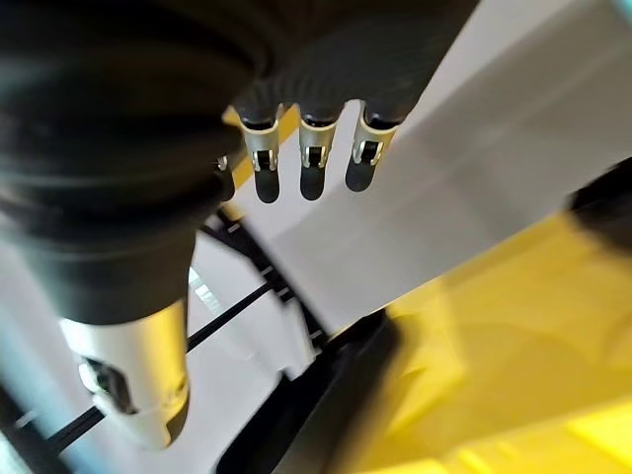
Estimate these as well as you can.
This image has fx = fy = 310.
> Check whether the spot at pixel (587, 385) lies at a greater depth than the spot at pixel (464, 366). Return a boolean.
false
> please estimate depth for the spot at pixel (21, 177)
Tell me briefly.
Approximately 4.8 centimeters.
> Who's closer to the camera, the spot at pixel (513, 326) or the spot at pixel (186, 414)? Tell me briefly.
That's the spot at pixel (186, 414).
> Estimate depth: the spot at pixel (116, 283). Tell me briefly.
6.2 centimeters from the camera.
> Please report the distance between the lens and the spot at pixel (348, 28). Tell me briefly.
It's 6.3 centimeters away.
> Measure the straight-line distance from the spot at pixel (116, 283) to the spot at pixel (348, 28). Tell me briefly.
roughly 6.9 centimeters
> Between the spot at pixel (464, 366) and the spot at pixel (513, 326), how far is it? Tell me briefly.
They're about 4.0 centimeters apart.
